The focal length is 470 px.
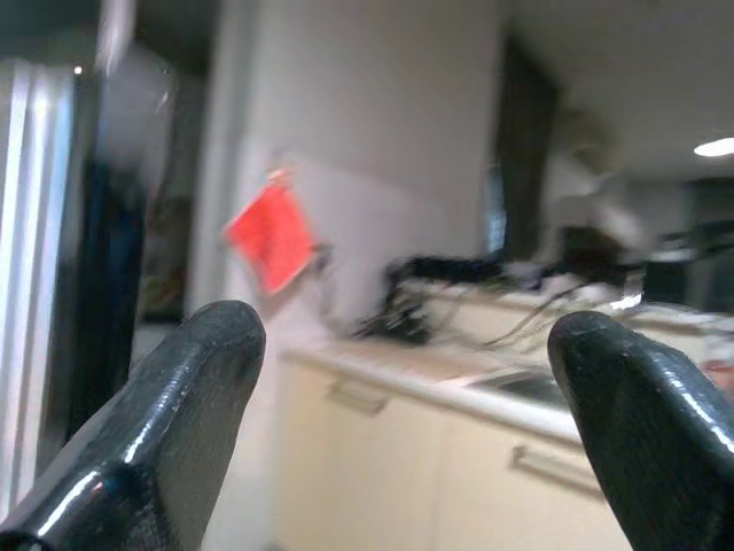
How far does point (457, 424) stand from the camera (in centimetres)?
90.7

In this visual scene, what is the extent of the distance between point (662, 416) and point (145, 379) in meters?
0.07

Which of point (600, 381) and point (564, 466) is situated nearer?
point (600, 381)

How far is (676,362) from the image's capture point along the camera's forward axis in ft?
0.24

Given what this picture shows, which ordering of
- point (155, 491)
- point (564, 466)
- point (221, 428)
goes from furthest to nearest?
point (564, 466) > point (221, 428) > point (155, 491)

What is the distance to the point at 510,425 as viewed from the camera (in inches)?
33.76

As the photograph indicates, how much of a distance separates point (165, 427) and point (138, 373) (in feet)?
0.04

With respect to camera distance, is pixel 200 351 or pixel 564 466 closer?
pixel 200 351

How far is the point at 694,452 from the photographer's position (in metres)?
0.06

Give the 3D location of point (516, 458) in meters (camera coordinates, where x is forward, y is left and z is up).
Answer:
(0.846, -0.265, -0.333)

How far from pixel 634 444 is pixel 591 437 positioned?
0.01 metres

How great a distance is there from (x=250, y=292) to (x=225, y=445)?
3.779 feet

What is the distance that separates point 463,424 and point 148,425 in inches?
35.68

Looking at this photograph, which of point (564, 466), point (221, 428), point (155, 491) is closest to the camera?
point (155, 491)

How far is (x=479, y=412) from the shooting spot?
0.89 meters

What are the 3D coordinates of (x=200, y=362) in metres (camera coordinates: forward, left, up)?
(0.072, 0.026, -0.013)

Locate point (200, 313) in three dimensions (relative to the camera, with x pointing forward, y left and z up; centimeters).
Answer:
(8.9, 3.2, -0.7)

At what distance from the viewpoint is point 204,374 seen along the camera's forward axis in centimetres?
7.2

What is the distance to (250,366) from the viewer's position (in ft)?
0.31

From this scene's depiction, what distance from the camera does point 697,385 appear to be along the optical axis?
0.07m

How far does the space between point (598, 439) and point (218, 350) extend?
6.8 cm

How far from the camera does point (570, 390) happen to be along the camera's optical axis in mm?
93
